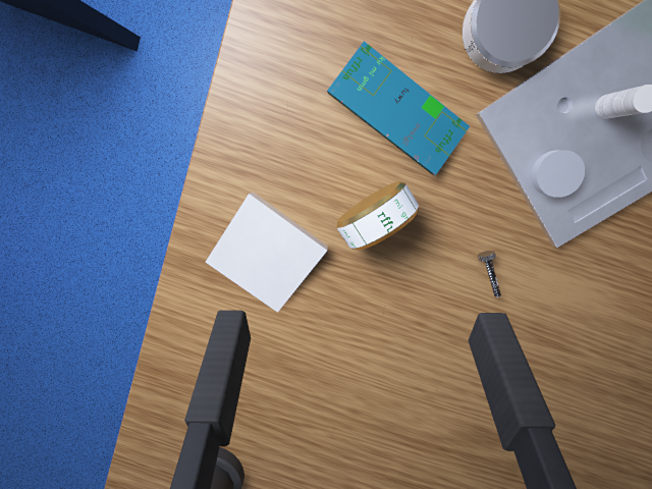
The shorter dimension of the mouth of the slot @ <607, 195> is 2 centimetres.
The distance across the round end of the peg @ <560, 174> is 5 centimetres.
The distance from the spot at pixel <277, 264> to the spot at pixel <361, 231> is 13 centimetres.
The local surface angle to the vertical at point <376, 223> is 84 deg.
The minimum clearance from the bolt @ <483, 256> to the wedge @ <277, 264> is 17 centimetres.
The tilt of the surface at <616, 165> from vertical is 90 deg.
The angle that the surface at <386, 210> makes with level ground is 14 deg.
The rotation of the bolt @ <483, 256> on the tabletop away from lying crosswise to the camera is 70 deg.
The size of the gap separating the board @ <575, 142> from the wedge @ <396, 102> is 1 centimetre.
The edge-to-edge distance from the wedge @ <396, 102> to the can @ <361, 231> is 3 centimetres.
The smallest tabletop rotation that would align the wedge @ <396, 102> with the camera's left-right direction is 36 deg.
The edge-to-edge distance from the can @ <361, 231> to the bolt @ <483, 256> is 10 centimetres.
